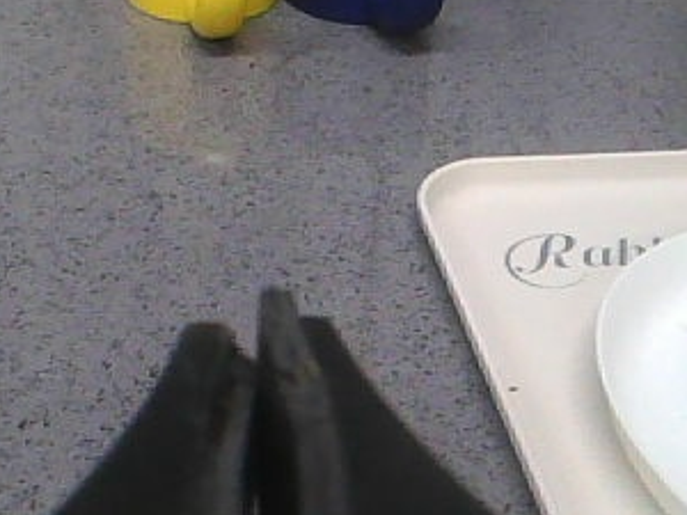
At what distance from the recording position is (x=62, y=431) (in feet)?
1.115

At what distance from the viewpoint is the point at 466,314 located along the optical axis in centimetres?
38.2

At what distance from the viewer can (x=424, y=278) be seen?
1.363ft

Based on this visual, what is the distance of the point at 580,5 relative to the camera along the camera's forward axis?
63.0cm

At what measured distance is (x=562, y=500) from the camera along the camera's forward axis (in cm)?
33.5

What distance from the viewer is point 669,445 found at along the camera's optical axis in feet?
1.163

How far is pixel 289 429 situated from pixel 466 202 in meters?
0.360

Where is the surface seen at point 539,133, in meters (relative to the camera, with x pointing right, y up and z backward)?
(0.087, 0.055, -0.507)

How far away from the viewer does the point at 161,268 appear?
40.7 centimetres

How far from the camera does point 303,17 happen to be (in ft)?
1.951

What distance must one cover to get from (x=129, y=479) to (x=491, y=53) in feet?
1.662

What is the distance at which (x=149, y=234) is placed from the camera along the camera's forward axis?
1.392ft

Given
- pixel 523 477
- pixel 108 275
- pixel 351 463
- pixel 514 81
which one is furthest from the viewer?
pixel 514 81

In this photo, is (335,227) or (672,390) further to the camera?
(335,227)

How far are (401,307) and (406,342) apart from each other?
1.8cm

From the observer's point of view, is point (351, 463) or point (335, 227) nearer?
point (351, 463)

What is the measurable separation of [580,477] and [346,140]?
19.8cm

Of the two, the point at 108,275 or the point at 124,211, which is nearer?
the point at 108,275

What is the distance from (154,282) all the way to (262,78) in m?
0.166

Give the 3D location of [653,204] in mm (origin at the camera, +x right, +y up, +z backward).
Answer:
(124, 22, -463)

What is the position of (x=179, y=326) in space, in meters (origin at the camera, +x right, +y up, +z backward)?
(-0.056, -0.023, -0.382)

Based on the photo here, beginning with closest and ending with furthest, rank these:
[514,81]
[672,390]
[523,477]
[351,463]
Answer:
[351,463]
[523,477]
[672,390]
[514,81]

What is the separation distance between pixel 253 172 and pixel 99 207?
0.067 metres
